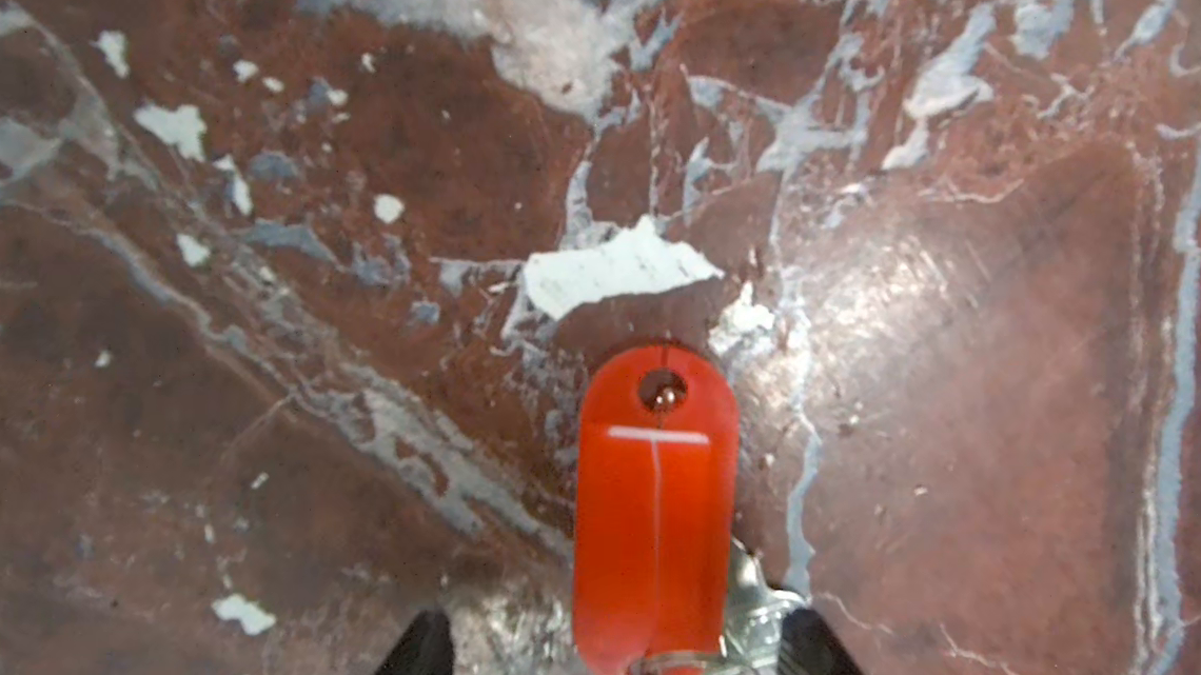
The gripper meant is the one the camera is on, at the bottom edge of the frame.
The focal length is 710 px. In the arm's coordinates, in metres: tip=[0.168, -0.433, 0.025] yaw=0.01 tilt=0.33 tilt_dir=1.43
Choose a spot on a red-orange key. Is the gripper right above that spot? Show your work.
Red-orange key: pixel (649, 511)
Going straight down, the gripper lands at: (608, 625)
Offset right in the image ≈ 0.006 m
Offset up in the image ≈ 0.016 m
Image right, in the arm's axes = (cos(yaw), sin(yaw)) = (cos(0.01), sin(0.01)) = (1.000, 0.010)
Image up, in the arm's axes = (-sin(yaw), cos(yaw)) = (-0.010, 1.000)
Move = offset right × image right + offset up × image up = 0.006 × (1.000, 0.010) + 0.016 × (-0.010, 1.000) = (0.006, 0.016) m
New position = tip + move = (0.168, -0.433) + (0.006, 0.016) = (0.174, -0.417) m
Length of the move = √(0.006² + 0.016²) = 0.017 m
Lined up (within 0.02 m)? 0.017 < 0.02, so yes
